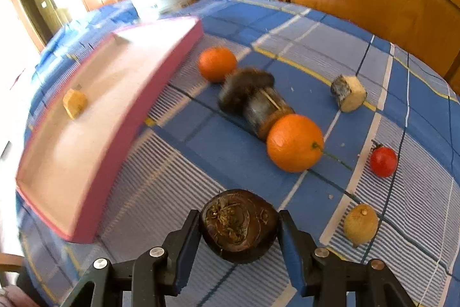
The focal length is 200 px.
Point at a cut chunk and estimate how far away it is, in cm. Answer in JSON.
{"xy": [349, 92], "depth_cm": 15.0}
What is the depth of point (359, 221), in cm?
10.9
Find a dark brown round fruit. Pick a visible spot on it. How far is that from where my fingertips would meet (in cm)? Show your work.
Where the fingertips would meet: pixel (240, 216), depth ≈ 12.9 cm
Dark brown round fruit: pixel (239, 224), depth ≈ 10.3 cm
Forward = object depth − fingertip depth = 10.3 − 12.9 = -2.6 cm
Right of the fingertips ≈ -0.1 cm
Down from the fingertips ≈ -0.2 cm
Straight-line distance = √(forward² + right² + down²) = √((-2.6)² + (-0.1)² + (-0.2)²) = 2.6 cm
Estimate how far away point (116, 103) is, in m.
0.19
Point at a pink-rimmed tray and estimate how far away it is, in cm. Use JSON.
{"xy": [112, 92], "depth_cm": 20.4}
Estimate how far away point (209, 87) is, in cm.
19.5
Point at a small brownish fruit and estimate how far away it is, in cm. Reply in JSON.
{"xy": [360, 223], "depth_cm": 10.8}
